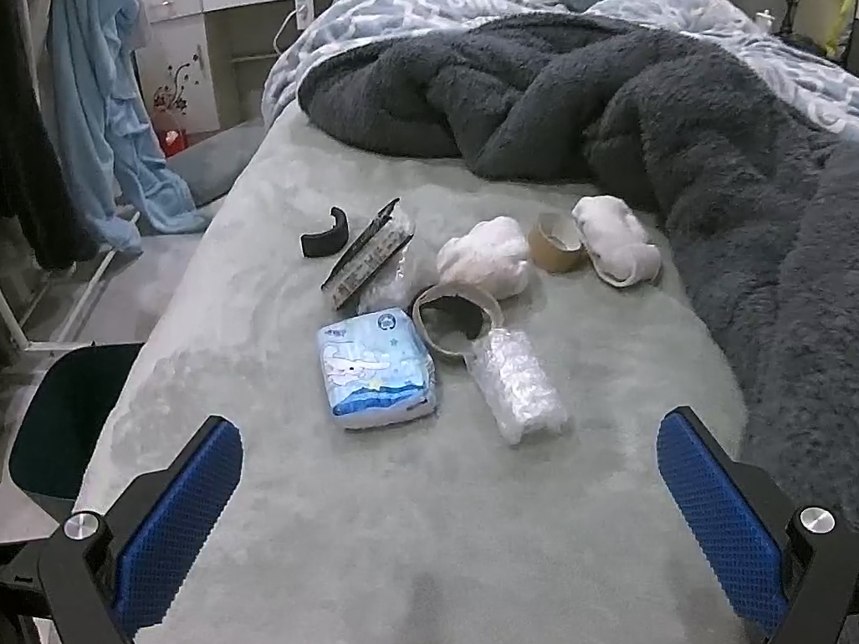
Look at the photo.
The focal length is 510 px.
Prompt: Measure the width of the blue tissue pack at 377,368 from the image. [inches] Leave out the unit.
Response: 2.4

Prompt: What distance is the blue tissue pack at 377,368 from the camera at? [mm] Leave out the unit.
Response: 276

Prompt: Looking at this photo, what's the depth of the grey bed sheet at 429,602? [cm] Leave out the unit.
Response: 18.0

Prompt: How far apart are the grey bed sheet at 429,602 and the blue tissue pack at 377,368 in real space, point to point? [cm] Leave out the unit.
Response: 13.1

